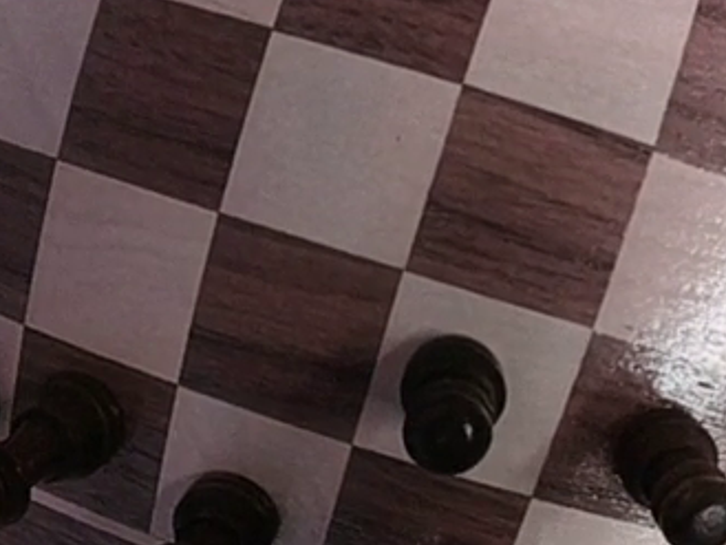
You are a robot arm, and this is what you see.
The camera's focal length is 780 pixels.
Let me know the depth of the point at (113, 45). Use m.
0.120 meters.
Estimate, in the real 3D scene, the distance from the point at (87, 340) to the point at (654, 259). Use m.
0.094 meters.
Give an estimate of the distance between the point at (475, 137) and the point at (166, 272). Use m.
0.054 meters.
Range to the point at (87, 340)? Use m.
0.128 meters.
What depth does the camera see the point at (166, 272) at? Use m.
0.124 meters.
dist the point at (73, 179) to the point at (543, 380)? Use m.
0.083 meters.
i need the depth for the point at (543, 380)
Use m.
0.119 meters.
